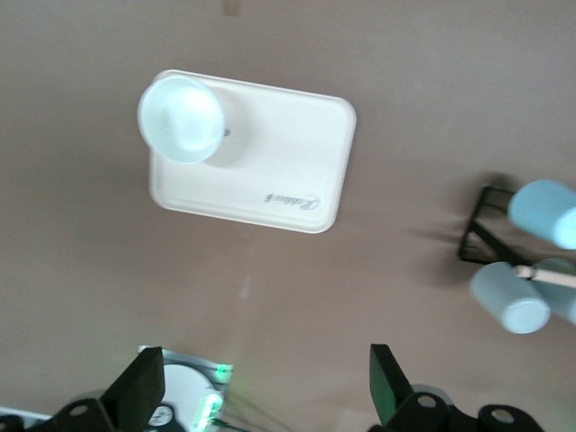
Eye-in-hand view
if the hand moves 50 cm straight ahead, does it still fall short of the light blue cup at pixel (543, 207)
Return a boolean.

false

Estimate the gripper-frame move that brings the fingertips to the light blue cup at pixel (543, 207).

32.0 cm right, then 5.4 cm up, then 26.7 cm forward

